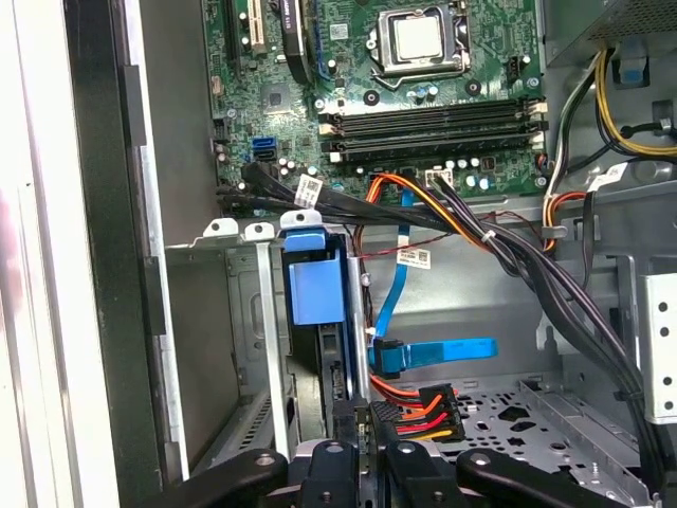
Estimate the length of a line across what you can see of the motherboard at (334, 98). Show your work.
Actual size ≈ 24.3 cm
Opposite edges: (212, 98), (542, 98)
Size in the image = 542 − 212 = 330 px
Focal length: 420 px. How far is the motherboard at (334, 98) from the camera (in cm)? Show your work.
Depth = focal length × actual size ÷ size in the image = 420 × 24.3 ÷ 330 = 30.9 cm
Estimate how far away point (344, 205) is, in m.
0.249
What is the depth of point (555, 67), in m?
0.314
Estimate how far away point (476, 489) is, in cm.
10.4
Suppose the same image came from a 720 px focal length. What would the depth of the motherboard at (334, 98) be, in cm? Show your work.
Depth = focal length × actual size ÷ size in the image = 720 × 24.3 ÷ 330 = 53.0 cm
